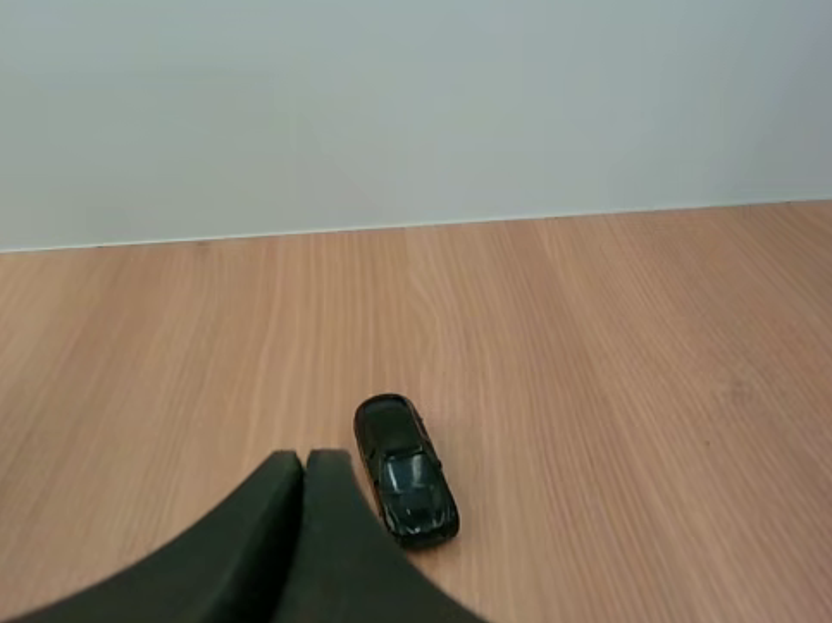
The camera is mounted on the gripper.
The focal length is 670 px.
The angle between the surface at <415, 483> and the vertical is 82°.
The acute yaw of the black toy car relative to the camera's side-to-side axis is 72°.
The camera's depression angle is 37°.
